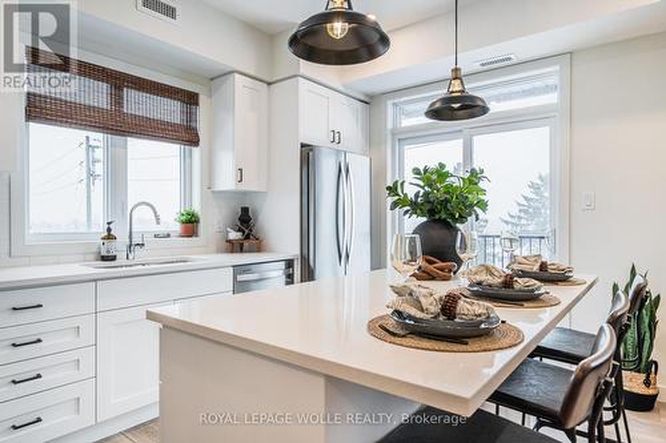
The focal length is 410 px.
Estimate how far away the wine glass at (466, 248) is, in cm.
177.5
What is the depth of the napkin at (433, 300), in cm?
96.0
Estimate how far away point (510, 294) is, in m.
1.327
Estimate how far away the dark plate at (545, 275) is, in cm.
173.3
